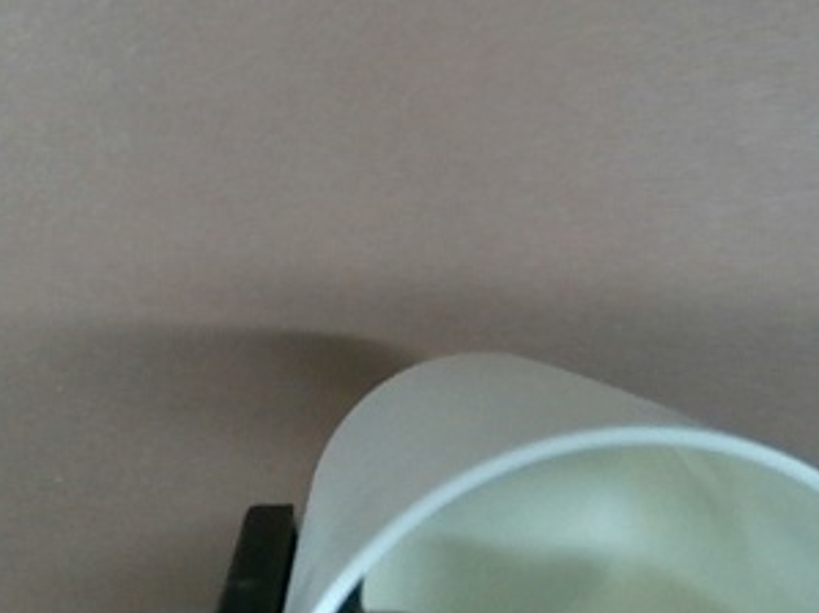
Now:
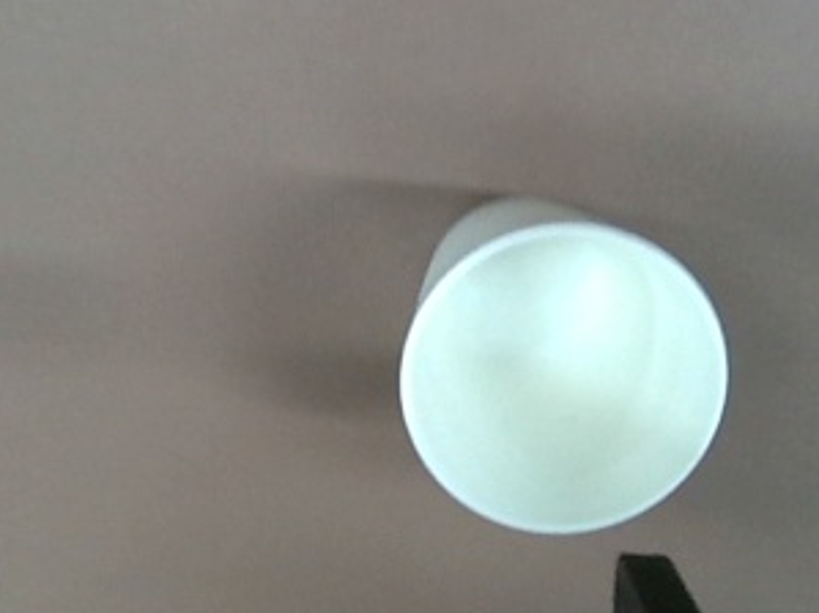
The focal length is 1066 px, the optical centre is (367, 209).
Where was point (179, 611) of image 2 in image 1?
out of view
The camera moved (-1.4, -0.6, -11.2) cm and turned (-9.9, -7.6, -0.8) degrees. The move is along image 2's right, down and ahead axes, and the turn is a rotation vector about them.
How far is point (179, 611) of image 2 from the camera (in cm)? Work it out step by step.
Same point in image 1: out of view, so can't triangulate
Estimated depth ≈ 35.4 cm
